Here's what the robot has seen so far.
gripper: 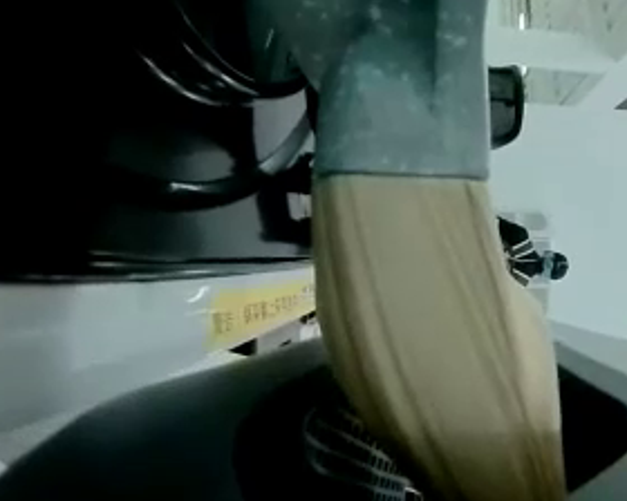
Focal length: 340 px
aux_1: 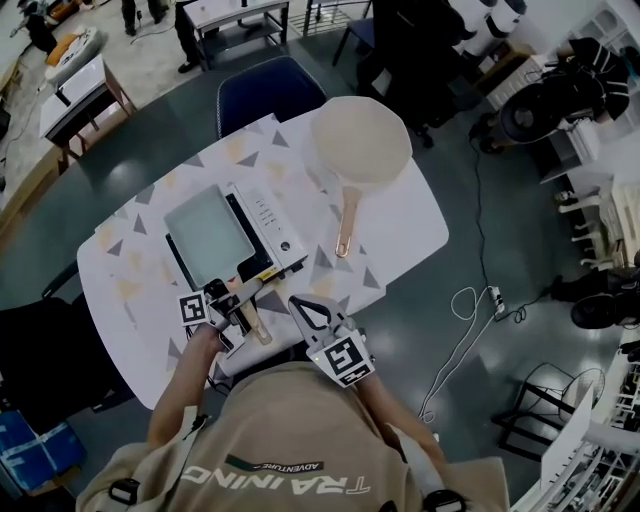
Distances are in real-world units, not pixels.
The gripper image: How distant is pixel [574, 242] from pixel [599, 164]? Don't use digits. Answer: Ninety centimetres
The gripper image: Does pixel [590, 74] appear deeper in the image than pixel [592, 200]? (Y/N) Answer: N
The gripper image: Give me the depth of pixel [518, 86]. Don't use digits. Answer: Eighty-three centimetres
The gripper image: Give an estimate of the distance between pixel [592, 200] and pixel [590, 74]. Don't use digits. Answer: One hundred thirty-three centimetres
